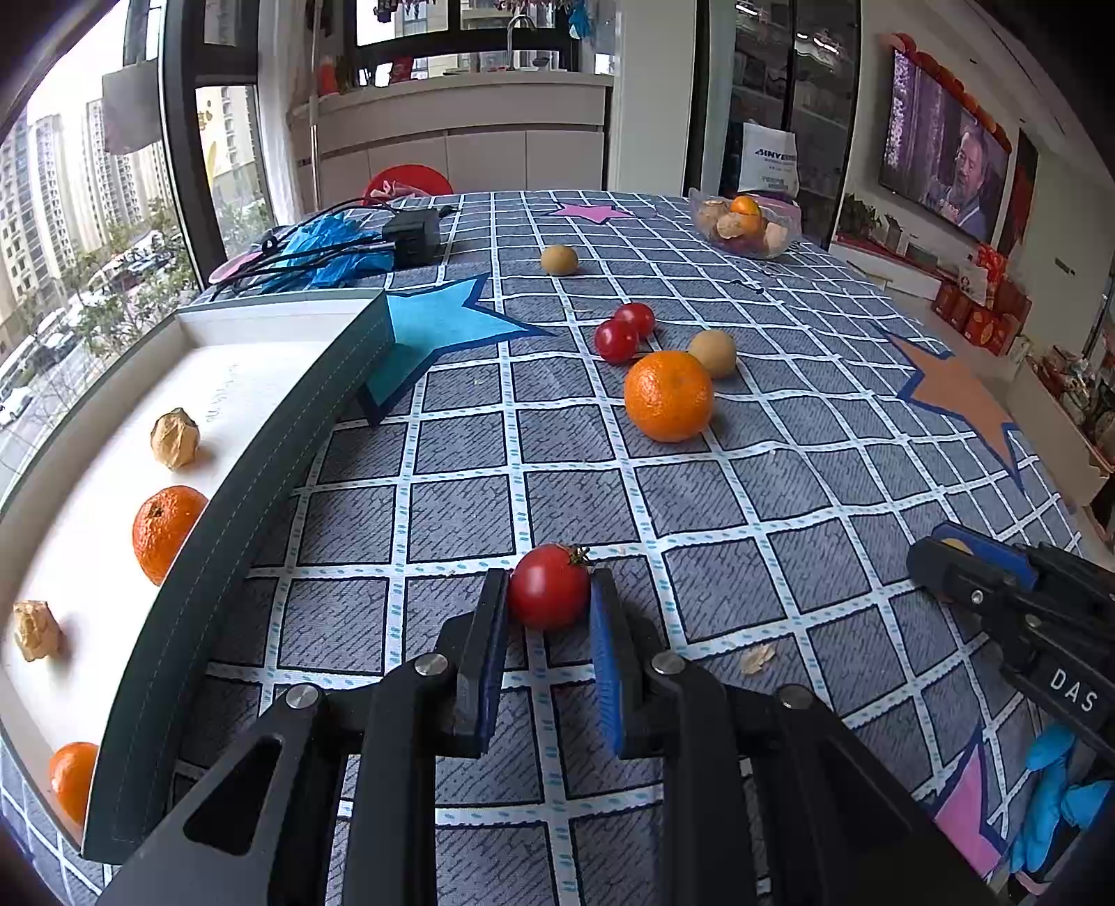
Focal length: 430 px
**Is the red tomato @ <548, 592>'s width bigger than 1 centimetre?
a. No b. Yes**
b.

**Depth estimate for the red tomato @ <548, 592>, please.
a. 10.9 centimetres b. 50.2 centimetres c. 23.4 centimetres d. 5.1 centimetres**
a.

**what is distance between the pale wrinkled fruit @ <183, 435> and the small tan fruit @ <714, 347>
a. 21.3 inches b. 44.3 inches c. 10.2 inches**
c.

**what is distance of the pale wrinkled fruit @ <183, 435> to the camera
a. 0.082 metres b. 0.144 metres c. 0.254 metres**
b.

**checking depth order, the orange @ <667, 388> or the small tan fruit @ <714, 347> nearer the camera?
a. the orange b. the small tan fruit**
a.

